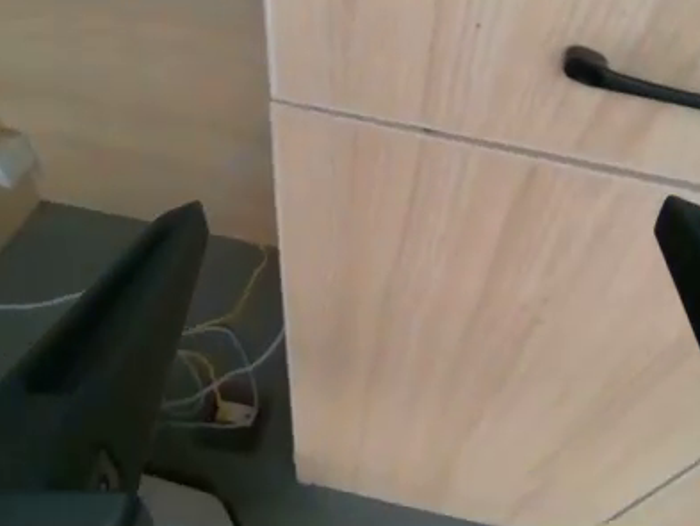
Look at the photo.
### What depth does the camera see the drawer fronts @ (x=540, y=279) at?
approximately 42.2 cm

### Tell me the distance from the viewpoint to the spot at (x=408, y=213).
approximately 39.6 cm

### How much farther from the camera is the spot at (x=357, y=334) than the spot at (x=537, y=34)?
approximately 27.9 cm

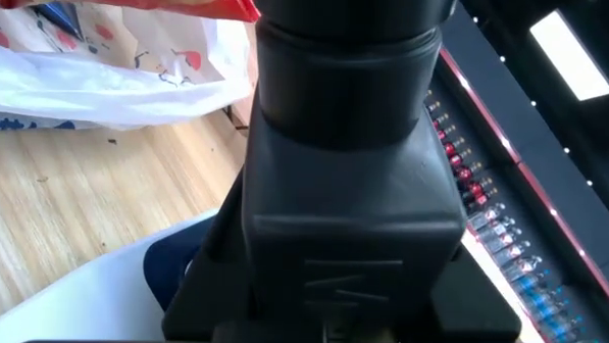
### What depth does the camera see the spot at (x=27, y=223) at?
approximately 13.3 cm

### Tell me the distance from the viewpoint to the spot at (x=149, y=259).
approximately 9.7 cm

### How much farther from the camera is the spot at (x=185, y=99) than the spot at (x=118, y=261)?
approximately 9.5 cm

